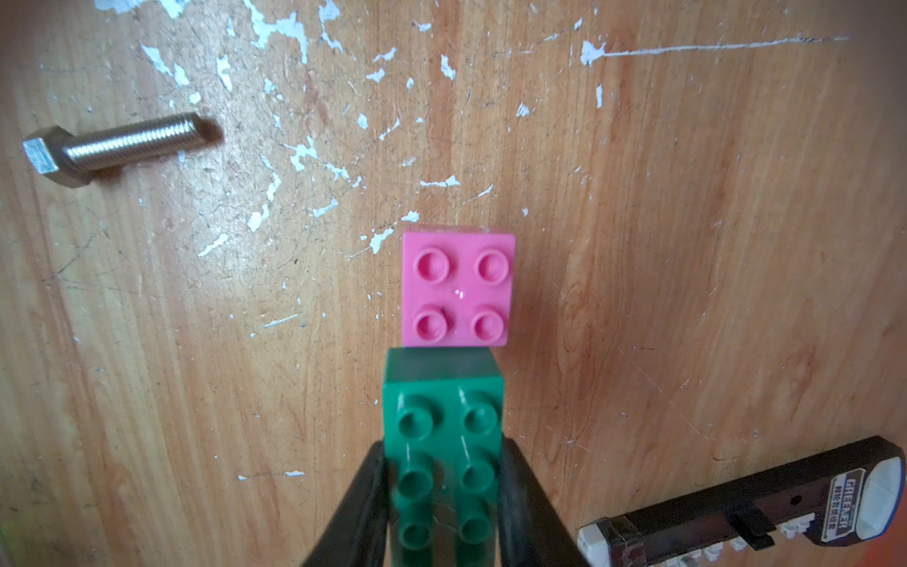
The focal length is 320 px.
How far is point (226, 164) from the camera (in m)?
0.163
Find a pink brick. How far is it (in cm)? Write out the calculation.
Position in the image: (458, 266)
Edge pixels: (458, 227), (458, 346)
Size in pixels = 346 − 227 = 119 px
Real size ≈ 3.2 cm
Depth = focal length × real size / size in pixels = 320 × 3.2 / 119 = 8.6 cm
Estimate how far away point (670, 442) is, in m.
0.248
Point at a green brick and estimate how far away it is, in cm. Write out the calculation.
Position in the image: (442, 394)
Edge pixels: (387, 457), (498, 457)
Size in pixels = 498 − 387 = 111 px
Real size ≈ 2.9 cm
Depth = focal length × real size / size in pixels = 320 × 2.9 / 111 = 8.4 cm
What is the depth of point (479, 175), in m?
0.179
